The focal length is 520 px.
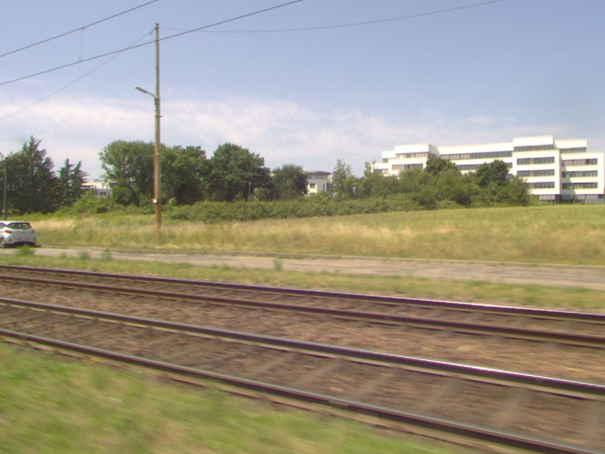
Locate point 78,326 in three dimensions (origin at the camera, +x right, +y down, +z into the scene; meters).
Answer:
(-3.60, 1.54, 8.84)

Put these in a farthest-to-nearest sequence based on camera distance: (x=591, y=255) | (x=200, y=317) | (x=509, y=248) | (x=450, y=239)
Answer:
(x=450, y=239) → (x=509, y=248) → (x=591, y=255) → (x=200, y=317)

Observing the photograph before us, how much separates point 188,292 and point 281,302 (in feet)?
10.0

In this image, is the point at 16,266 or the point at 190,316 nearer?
the point at 190,316

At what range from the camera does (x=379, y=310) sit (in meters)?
9.50

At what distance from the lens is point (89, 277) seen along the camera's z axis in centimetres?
1537

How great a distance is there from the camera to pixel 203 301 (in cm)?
1075

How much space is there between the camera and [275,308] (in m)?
9.67

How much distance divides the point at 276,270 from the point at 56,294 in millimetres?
5072

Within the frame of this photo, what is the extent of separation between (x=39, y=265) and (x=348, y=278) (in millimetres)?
11736

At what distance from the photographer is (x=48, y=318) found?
31.8ft

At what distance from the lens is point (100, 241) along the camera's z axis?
2981 centimetres

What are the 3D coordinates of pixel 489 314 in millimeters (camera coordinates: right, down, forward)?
(3209, 1441, 8759)

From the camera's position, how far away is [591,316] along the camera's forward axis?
310 inches

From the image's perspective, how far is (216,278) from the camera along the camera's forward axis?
45.3ft

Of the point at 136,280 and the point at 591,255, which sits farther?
the point at 591,255

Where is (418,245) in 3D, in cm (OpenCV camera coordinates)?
(427, 66, 1893)

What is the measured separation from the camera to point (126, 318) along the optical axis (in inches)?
354

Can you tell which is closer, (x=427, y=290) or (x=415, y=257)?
(x=427, y=290)

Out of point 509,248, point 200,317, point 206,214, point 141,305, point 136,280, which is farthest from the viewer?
point 206,214

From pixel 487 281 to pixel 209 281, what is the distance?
646 cm

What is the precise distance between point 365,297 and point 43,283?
351 inches

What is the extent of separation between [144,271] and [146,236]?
13.1m
